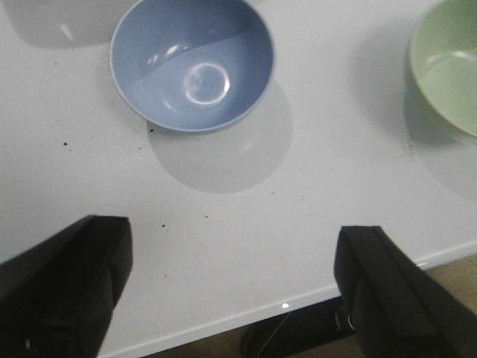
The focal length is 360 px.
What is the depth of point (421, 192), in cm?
32.7
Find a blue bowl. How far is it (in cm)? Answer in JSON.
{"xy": [192, 60], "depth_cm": 35.0}
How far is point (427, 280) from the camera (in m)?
0.085
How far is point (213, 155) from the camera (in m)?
0.334
